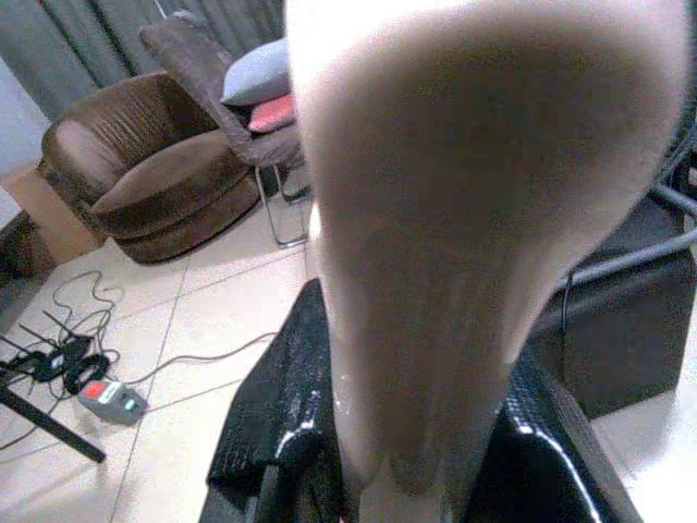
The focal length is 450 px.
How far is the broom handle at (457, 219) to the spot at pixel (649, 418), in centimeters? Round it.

Estimated: 96 cm.

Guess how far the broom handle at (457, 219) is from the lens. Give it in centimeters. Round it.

Roughly 5 cm from the viewpoint.

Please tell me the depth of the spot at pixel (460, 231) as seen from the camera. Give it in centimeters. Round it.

I'd say 5 cm.

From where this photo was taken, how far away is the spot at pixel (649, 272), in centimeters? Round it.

Around 66 cm.

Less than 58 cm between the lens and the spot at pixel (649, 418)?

No.

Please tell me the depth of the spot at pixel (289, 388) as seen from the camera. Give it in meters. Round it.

It's about 0.06 m away.

